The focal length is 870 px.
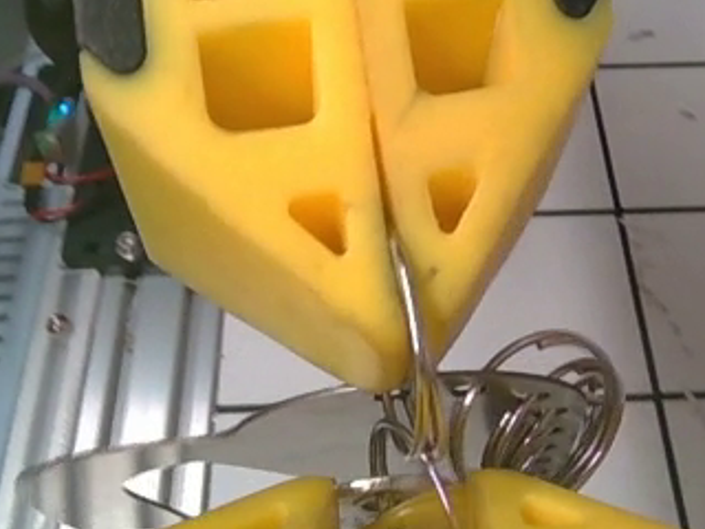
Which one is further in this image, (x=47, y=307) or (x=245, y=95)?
(x=47, y=307)

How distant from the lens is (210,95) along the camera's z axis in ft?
0.276

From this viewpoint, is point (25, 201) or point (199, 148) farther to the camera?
point (25, 201)

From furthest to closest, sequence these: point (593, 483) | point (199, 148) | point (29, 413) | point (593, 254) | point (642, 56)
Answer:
point (642, 56)
point (593, 254)
point (29, 413)
point (593, 483)
point (199, 148)

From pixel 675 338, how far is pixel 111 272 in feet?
0.889

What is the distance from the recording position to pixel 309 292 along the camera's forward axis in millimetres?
79

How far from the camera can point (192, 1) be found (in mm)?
79

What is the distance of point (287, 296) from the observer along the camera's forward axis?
3.28 inches

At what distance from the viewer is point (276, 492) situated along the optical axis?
0.087 meters

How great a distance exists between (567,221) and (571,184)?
0.077 ft

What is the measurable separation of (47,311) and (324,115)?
14.67 inches

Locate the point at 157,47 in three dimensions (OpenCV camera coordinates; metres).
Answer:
(-0.018, -0.020, 0.078)

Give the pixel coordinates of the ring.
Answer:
(421, 391)

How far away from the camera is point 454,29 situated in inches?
3.36

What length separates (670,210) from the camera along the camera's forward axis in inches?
17.33

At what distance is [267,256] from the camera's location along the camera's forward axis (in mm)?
79

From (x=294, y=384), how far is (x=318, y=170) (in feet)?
1.079

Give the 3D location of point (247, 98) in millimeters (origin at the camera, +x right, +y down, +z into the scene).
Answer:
(-10, -17, 86)
